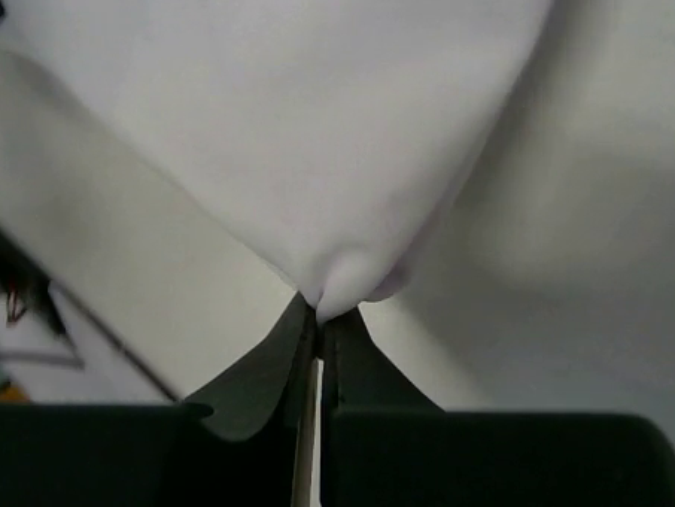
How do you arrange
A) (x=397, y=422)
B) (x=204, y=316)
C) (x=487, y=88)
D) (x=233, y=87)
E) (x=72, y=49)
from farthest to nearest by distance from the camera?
(x=204, y=316)
(x=72, y=49)
(x=233, y=87)
(x=487, y=88)
(x=397, y=422)

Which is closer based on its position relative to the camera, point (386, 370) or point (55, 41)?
point (386, 370)

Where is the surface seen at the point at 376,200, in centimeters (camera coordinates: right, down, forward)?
(1.0, -1.3, 14.3)

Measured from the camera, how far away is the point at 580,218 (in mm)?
114

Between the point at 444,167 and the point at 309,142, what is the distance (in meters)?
0.042

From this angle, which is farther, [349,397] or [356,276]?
[356,276]

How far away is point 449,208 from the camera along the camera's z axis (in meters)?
0.137

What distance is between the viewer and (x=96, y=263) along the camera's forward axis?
1.137ft

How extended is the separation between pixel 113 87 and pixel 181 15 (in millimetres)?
57

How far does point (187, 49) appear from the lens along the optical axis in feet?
0.577

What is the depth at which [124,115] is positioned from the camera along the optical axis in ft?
0.709

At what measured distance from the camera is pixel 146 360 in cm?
36.8

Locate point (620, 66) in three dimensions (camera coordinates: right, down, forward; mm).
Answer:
(48, -31, 95)

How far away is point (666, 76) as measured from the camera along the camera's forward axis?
9.1cm

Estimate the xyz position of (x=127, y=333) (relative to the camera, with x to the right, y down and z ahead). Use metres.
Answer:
(-0.131, 0.049, 0.367)

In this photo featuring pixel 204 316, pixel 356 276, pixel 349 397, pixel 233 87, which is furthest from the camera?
pixel 204 316

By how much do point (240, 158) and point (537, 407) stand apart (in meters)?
0.110

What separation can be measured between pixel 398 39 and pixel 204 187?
0.316 ft

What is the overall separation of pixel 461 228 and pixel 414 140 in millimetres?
24

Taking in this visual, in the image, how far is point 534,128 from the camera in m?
0.112

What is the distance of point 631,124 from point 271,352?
0.240ft

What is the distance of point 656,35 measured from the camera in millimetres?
89

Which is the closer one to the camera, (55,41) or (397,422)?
(397,422)
